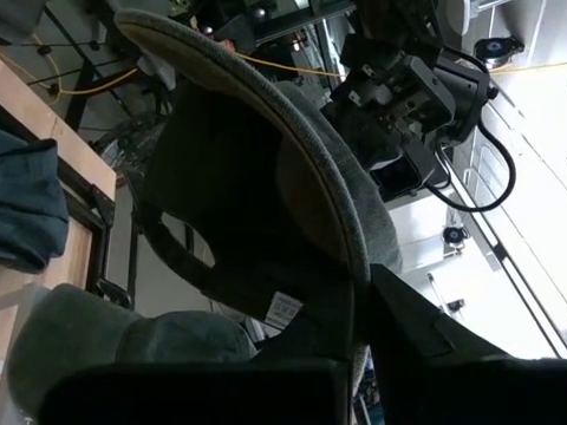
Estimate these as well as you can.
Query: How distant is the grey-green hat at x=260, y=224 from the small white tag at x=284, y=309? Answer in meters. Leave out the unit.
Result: 0.036
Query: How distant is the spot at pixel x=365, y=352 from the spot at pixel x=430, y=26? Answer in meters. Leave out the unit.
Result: 0.350
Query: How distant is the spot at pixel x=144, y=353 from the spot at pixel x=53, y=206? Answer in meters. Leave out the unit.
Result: 0.341
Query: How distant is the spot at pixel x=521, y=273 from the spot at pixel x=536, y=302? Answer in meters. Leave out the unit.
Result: 0.302
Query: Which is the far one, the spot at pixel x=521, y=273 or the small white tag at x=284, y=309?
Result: spot at pixel x=521, y=273
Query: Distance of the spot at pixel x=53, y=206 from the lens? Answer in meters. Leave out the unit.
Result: 0.589
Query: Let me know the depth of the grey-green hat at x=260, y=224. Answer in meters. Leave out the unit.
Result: 0.157
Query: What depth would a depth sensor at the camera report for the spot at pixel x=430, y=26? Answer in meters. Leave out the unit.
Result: 0.344
